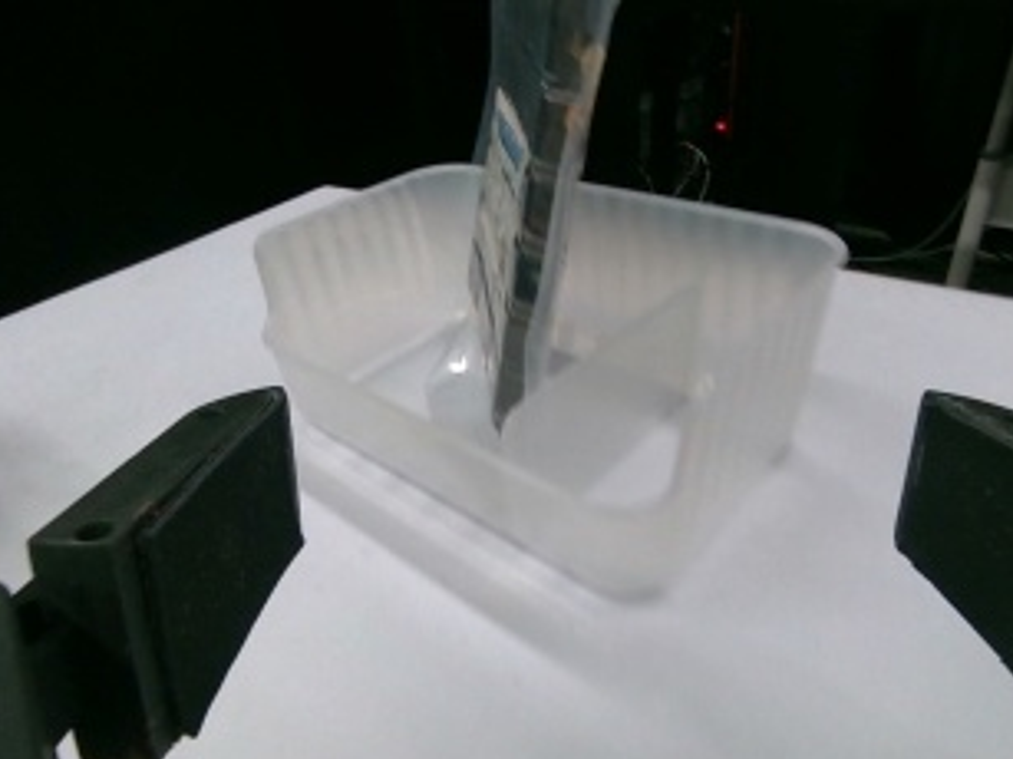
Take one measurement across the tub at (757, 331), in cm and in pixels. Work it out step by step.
Physical size ≈ 24.6 cm
Edge pixels: (268, 316), (794, 429)
Size in pixels = √((794 − 268)² + (429 − 316)²) = 538 px
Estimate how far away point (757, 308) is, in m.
0.314
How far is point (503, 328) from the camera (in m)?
0.264
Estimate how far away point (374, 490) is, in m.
0.316
